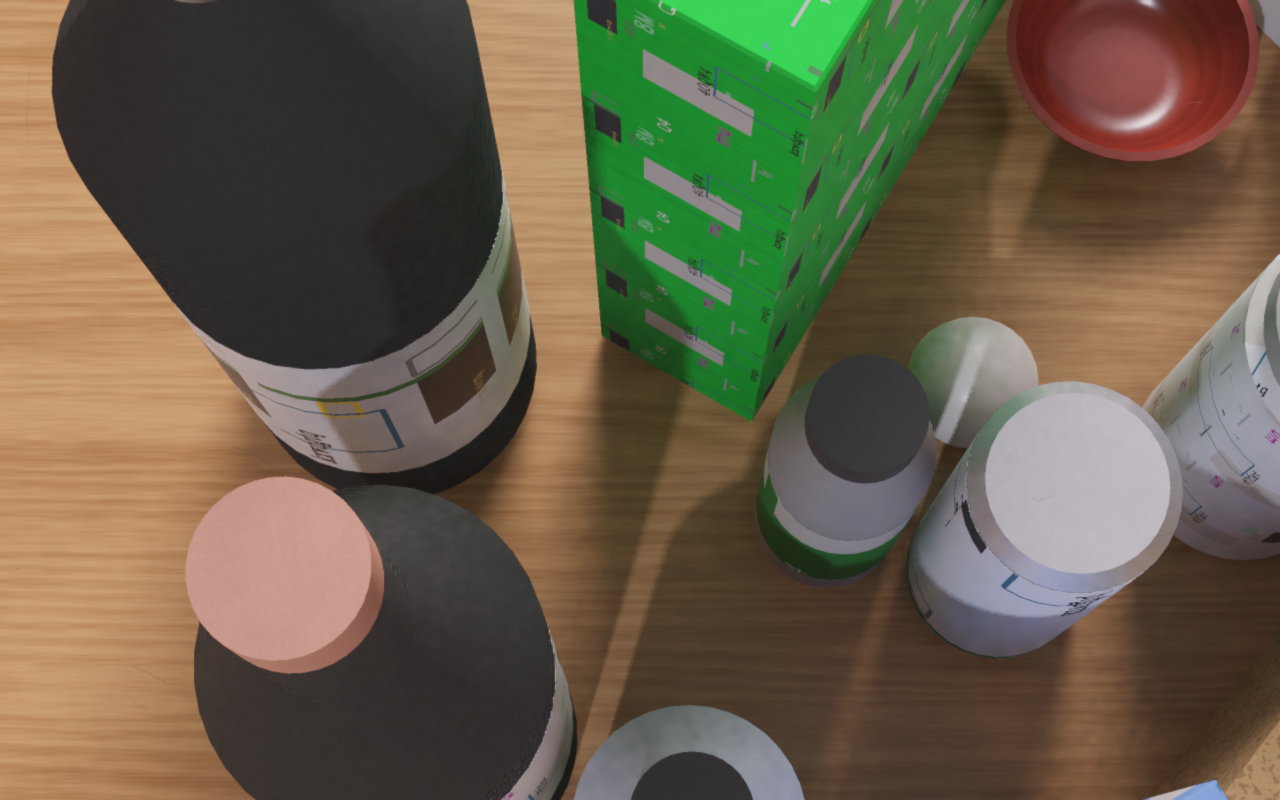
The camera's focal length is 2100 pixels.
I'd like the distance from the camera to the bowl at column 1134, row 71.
67.8 centimeters
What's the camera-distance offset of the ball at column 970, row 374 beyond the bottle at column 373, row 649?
24.9 centimeters
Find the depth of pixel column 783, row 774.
53.4 centimeters
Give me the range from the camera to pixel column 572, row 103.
68.1 centimeters
